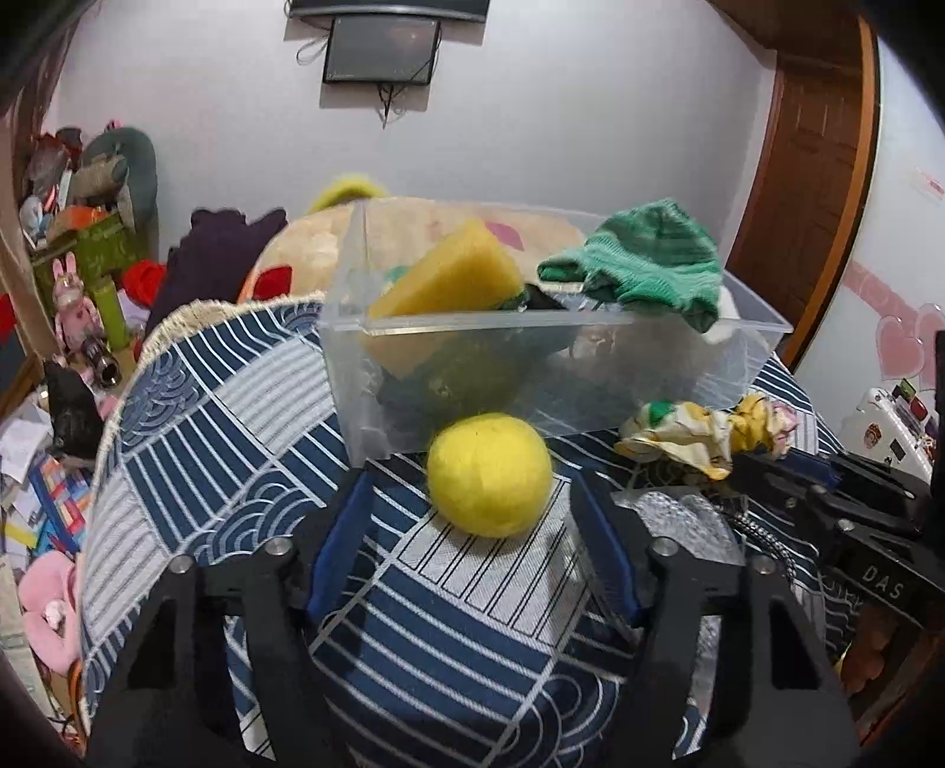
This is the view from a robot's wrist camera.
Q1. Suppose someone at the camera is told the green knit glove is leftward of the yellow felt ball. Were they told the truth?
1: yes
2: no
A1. 2

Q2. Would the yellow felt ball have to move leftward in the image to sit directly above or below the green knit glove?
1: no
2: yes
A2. 1

